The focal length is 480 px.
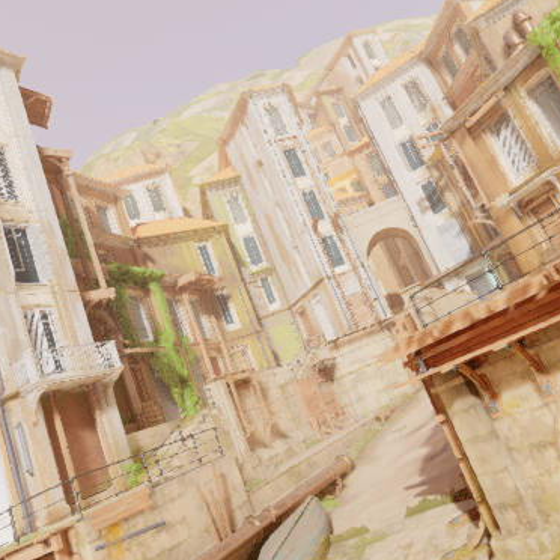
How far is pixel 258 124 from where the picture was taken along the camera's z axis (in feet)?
124

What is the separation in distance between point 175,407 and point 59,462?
30.2 feet

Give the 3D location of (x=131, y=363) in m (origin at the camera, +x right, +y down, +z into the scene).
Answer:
(-7.12, 4.17, 25.80)

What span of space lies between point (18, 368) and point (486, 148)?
2014 cm

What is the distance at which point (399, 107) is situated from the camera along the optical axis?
36215 mm

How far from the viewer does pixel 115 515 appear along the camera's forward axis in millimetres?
12339

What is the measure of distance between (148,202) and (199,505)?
3630 cm

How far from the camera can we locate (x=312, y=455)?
781 inches

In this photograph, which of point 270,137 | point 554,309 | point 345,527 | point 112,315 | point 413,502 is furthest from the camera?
point 270,137

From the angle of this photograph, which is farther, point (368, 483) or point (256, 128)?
point (256, 128)

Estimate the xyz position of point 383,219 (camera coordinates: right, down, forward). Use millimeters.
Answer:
(8131, -4704, 36119)

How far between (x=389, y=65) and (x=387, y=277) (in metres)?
19.2

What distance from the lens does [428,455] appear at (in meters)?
16.6

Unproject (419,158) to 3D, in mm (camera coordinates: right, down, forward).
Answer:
(10872, -9338, 35619)

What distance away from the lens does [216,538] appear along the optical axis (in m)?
14.0

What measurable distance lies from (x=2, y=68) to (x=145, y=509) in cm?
2158

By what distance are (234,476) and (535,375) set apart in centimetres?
1091

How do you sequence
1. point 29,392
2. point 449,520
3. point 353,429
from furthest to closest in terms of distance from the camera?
point 353,429 → point 29,392 → point 449,520

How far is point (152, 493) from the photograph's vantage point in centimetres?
1345

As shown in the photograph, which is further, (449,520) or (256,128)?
(256,128)

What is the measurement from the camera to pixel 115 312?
87.8 feet

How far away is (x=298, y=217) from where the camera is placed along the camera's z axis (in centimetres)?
3548

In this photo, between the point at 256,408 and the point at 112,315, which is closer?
the point at 256,408
